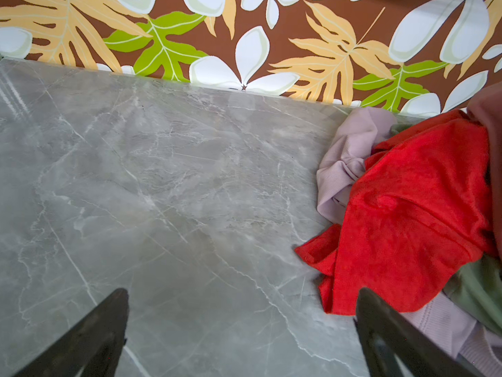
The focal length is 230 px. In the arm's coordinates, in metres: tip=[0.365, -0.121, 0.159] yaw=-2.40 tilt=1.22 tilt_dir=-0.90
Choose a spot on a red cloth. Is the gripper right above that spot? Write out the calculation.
Red cloth: at (415, 229)
Going straight down, the gripper lands at: (209, 355)
Offset right in the image ≈ 0.195 m
Offset up in the image ≈ 0.090 m
Image right, in the arm's axes = (cos(yaw), sin(yaw)) = (cos(-2.40), sin(-2.40)) = (-0.737, -0.675)
Image up, in the arm's axes = (-sin(yaw), cos(yaw)) = (0.675, -0.737)
Move = offset right × image right + offset up × image up = 0.195 × (-0.737, -0.675) + 0.090 × (0.675, -0.737) = (-0.083, -0.198) m
New position = tip + move = (0.365, -0.121) + (-0.083, -0.198) = (0.282, -0.319) m
Distance to move = √((-0.083)² + (-0.198)²) = 0.215 m
Lined up (within 0.02 m)? 0.215 ≥ 0.02, so no
